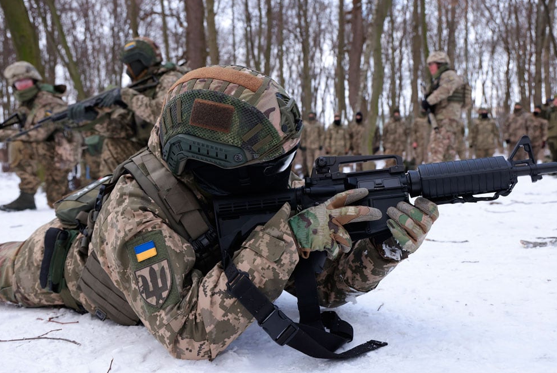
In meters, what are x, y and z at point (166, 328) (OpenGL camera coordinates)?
(-0.42, -0.53, -1.58)

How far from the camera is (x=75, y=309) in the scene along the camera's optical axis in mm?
2278

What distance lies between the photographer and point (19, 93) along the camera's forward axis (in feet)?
20.3

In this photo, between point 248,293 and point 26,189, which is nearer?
point 248,293

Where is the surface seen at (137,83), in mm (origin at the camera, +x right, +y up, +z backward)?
(-1720, 1263, -5166)

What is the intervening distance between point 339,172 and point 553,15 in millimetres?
16068

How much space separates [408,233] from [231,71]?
98 centimetres

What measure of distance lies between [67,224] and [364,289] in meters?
1.64

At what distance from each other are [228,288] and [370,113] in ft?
22.4

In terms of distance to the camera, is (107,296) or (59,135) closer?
(107,296)

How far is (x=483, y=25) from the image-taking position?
24.6 metres

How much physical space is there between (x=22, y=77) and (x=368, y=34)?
19.0 ft

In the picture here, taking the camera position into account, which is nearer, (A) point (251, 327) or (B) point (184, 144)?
(B) point (184, 144)

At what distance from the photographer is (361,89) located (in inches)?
346

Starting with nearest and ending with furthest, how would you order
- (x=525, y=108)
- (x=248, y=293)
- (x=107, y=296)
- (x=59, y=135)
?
1. (x=248, y=293)
2. (x=107, y=296)
3. (x=59, y=135)
4. (x=525, y=108)

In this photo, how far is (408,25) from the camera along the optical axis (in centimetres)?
2277

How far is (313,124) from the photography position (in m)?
15.7

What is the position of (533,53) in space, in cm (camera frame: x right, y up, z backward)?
(1082, 563, -1815)

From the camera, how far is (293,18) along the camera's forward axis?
20558mm

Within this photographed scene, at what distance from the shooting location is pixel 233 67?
178 centimetres

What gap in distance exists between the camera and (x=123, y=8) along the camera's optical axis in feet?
59.5

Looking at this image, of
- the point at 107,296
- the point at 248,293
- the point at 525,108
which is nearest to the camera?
the point at 248,293

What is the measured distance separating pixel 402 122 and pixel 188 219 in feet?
50.0
